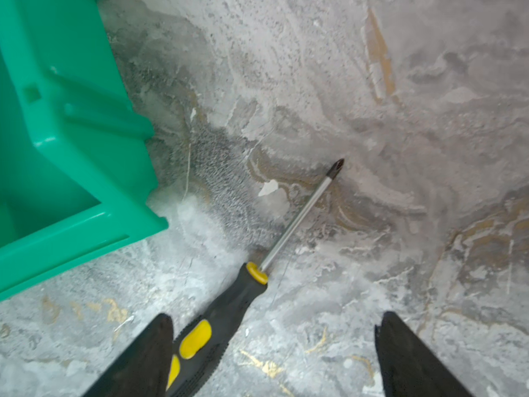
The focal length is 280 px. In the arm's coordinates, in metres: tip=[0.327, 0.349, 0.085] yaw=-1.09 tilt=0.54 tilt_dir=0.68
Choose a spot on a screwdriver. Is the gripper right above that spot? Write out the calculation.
Screwdriver: pixel (202, 341)
Going straight down, the gripper lands at: (288, 270)
Gap right in the image ≈ -0.040 m
Gap up in the image ≈ -0.027 m
Image right, in the arm's axes = (cos(yaw), sin(yaw)) = (cos(-1.09), sin(-1.09)) = (0.462, -0.887)
Image up, in the arm's axes = (-sin(yaw), cos(yaw)) = (0.887, 0.462)
Move = gap right × image right + gap up × image up = -0.040 × (0.462, -0.887) + (-0.027) × (0.887, 0.462) = (-0.042, 0.023) m
New position = tip + move = (0.327, 0.349) + (-0.042, 0.023) = (0.285, 0.372) m
Distance to move = √((-0.042)² + 0.023²) = 0.048 m
Lined up (within 0.02 m)? 0.048 ≥ 0.02, so no
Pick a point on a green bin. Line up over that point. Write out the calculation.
Green bin: pixel (21, 175)
Going straight down, the gripper lands at: (288, 270)
Gap right in the image ≈ -0.164 m
Gap up in the image ≈ 0.051 m
Image right, in the arm's axes = (cos(yaw), sin(yaw)) = (cos(-1.09), sin(-1.09)) = (0.462, -0.887)
Image up, in the arm's axes = (-sin(yaw), cos(yaw)) = (0.887, 0.462)
Move = gap right × image right + gap up × image up = -0.164 × (0.462, -0.887) + 0.051 × (0.887, 0.462) = (-0.031, 0.169) m
New position = tip + move = (0.327, 0.349) + (-0.031, 0.169) = (0.296, 0.518) m
Distance to move = √((-0.031)² + 0.169²) = 0.172 m
Already lined up (within 0.02 m)? 0.172 ≥ 0.02, so no
